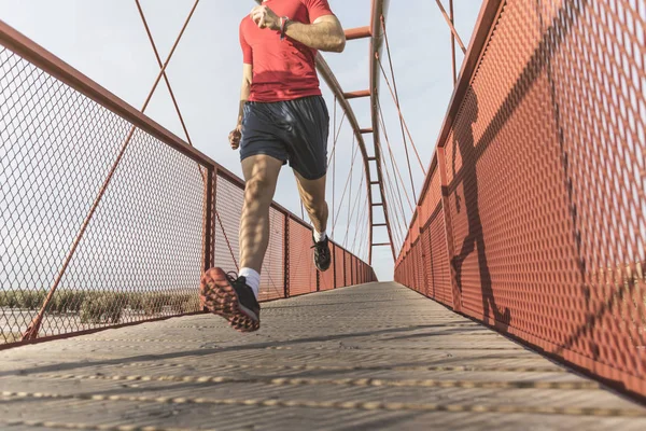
Which has the lower depth value, the dark athletic shorts or the black running shoe at pixel [230, 300]? black running shoe
What distance separates the black running shoe at pixel [230, 300] from the red vertical post at pixel [448, 224] (meters)? Digits only. 1.83
How far is the point at [633, 342] from me, looking through this camera (meters)? Digits only. 1.45
What's the z-distance of the red vertical post at pixel [448, 224] from the camera (meters)? Digits only. 3.41
